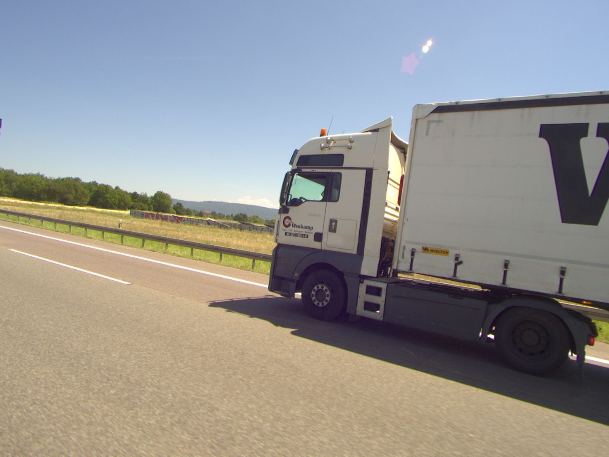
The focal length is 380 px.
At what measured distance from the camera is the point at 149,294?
7710 mm

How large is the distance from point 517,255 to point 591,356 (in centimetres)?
167

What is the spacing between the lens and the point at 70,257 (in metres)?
12.3

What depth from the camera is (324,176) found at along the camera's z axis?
294 inches

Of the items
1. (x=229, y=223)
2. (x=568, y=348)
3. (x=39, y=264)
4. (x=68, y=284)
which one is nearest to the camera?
(x=568, y=348)

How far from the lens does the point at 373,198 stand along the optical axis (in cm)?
701

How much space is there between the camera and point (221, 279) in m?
11.9

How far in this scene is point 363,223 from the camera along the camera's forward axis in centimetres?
708

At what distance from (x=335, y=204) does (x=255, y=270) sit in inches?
356

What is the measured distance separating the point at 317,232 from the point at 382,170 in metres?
1.75

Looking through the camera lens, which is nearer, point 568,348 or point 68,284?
point 568,348

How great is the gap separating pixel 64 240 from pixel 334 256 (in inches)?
663

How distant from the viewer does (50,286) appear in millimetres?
7390

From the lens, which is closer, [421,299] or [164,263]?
[421,299]

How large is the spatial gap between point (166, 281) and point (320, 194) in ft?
16.5

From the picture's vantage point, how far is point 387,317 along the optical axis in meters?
6.60

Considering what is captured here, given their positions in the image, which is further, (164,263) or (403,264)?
(164,263)

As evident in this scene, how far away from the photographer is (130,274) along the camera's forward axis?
10208 millimetres

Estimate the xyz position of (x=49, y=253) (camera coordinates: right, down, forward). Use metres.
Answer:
(-8.53, 0.79, 12.71)

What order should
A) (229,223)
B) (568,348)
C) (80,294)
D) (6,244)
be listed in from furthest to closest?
1. (229,223)
2. (6,244)
3. (80,294)
4. (568,348)

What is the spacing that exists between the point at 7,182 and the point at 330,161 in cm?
1083

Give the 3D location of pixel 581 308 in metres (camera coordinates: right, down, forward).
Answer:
(4.95, 1.37, 6.58)

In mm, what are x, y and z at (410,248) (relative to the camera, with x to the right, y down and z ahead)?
(1871, 332, 6581)
